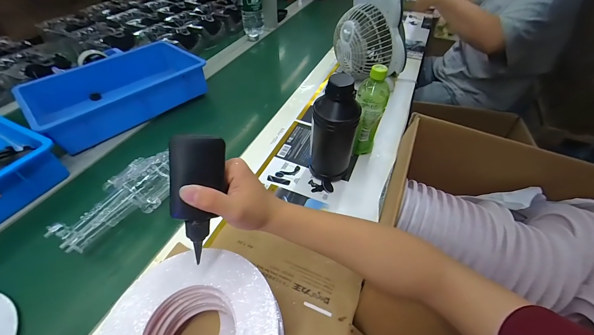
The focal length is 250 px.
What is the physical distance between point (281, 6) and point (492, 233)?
1526 mm

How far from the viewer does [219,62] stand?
0.96 metres

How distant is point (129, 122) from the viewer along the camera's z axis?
647 millimetres

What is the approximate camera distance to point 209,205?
26.1 cm

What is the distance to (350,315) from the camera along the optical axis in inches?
14.99

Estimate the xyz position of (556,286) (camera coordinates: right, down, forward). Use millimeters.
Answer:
(430, 197, 419)

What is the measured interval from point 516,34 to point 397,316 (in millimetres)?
787

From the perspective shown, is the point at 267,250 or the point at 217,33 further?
the point at 217,33

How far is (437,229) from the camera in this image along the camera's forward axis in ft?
1.64

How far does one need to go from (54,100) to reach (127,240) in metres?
0.53

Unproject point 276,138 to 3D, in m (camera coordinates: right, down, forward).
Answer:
(-0.052, -0.075, 0.651)

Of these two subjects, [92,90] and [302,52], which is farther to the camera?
[302,52]

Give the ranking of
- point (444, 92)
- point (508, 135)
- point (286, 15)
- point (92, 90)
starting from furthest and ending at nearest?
point (286, 15)
point (444, 92)
point (508, 135)
point (92, 90)

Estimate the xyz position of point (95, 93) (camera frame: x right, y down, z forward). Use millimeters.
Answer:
(-607, -222, 761)

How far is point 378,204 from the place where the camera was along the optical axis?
0.52 m

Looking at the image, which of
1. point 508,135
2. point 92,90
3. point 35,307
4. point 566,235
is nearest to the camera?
point 35,307

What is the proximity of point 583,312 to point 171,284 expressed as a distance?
0.65m

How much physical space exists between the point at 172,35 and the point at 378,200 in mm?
904

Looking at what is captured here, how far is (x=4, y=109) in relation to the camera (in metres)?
0.73

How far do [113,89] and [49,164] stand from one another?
382 mm

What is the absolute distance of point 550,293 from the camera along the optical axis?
41.5 centimetres

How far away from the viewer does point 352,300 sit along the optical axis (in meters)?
0.39

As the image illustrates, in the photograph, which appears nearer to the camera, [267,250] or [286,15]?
[267,250]
